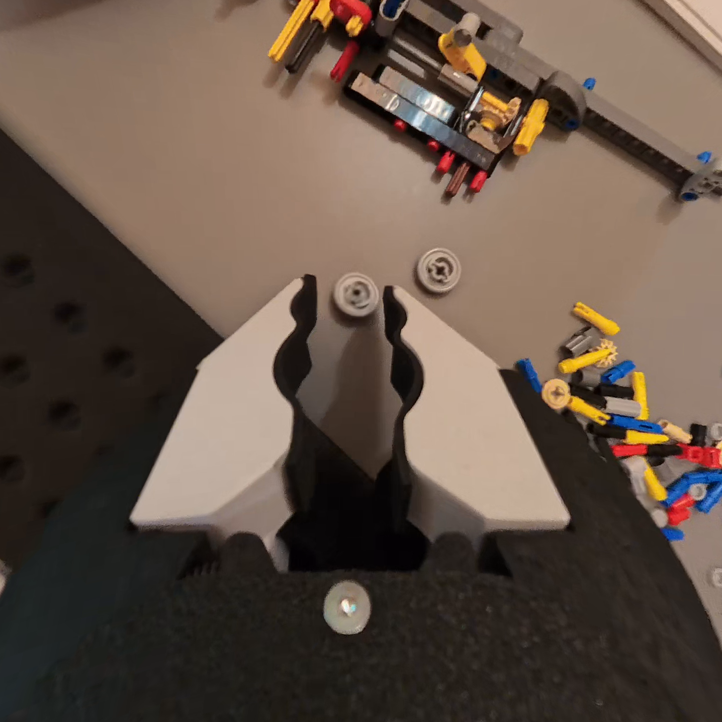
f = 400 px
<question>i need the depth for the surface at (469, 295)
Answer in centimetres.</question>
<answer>Close to 17.2 cm.</answer>
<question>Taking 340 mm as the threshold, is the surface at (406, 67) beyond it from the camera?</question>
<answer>No</answer>
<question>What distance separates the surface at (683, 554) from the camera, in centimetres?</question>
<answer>Estimated at 19.0 cm.</answer>
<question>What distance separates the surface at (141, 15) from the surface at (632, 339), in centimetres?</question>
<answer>That's roughly 24.8 cm.</answer>
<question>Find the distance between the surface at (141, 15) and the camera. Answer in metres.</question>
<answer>Maybe 0.146 m.</answer>
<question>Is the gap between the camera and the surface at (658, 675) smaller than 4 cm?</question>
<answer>No</answer>
